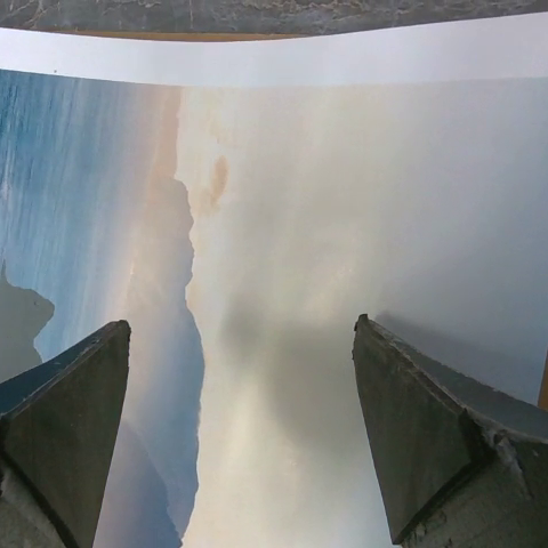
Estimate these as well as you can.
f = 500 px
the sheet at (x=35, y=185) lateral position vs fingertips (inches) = left 4
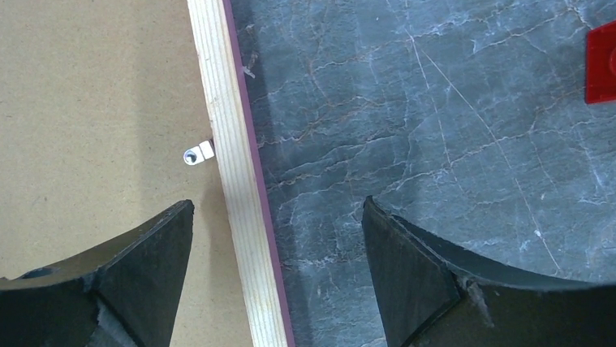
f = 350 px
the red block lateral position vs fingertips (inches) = right 5
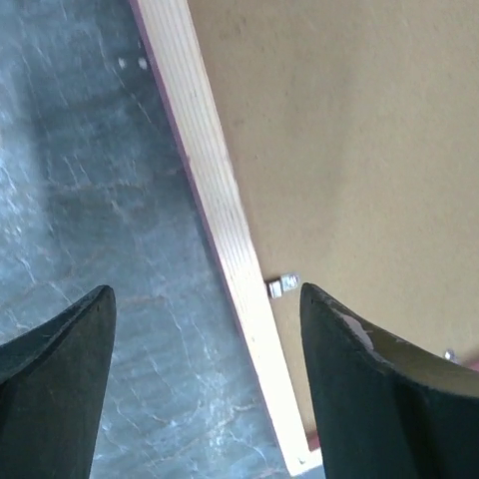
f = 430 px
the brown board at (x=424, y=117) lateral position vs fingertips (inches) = right 4
